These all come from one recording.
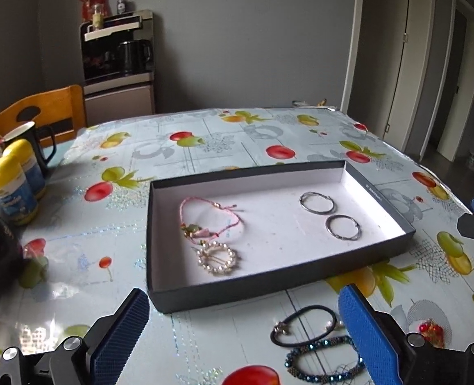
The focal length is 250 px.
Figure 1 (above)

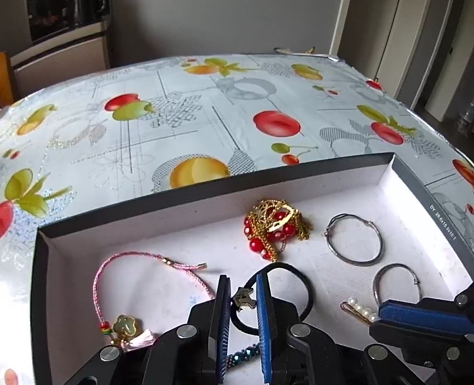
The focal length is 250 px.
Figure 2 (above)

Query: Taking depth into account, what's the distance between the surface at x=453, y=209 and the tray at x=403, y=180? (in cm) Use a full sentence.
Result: The direct distance between the surface at x=453, y=209 and the tray at x=403, y=180 works out to 10.7 cm.
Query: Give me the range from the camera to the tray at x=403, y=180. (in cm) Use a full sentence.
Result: The z-distance from the camera to the tray at x=403, y=180 is 19.4 cm.
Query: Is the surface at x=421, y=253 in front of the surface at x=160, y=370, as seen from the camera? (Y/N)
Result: N
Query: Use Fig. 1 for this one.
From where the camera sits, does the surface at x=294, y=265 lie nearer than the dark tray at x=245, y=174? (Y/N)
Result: Y
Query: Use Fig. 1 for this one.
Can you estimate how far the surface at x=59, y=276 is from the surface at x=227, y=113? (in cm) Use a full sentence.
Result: The Euclidean distance from the surface at x=227, y=113 to the surface at x=59, y=276 measures 56.8 cm.
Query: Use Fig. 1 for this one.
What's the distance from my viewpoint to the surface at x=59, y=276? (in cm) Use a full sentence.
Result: Looking through the camera, the surface at x=59, y=276 is about 23.2 cm away.
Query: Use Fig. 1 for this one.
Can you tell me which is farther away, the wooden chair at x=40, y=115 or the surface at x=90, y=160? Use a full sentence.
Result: Of the wooden chair at x=40, y=115 and the surface at x=90, y=160, the camera is farther from the wooden chair at x=40, y=115.
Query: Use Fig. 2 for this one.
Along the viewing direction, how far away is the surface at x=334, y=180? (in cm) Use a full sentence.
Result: From where the picture was taken, the surface at x=334, y=180 is about 19.8 cm away.
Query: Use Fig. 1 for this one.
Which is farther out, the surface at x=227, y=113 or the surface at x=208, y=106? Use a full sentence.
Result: Between the surface at x=227, y=113 and the surface at x=208, y=106, the more distant from the lens is the surface at x=208, y=106.
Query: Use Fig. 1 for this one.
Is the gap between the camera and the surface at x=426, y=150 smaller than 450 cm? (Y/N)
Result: Y
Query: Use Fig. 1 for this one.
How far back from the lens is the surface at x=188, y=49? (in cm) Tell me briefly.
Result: The depth of the surface at x=188, y=49 is 125.6 cm.
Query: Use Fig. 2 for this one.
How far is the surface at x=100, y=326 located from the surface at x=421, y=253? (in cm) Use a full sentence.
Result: A straight line from the surface at x=100, y=326 to the surface at x=421, y=253 would be 24.9 cm long.
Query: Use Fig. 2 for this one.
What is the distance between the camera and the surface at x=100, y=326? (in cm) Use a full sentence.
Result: In camera coordinates, the surface at x=100, y=326 has a depth of 11.4 cm.
